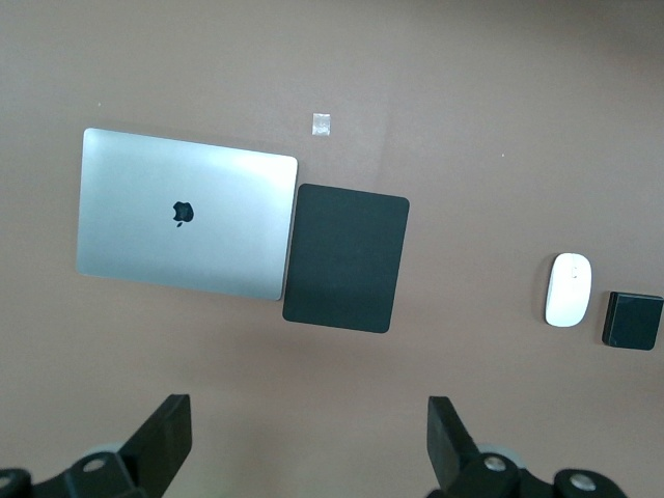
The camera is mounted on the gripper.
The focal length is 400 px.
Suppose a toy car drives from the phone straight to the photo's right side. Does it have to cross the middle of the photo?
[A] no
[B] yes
[A]

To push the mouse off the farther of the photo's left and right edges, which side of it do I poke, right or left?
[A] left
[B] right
[B]

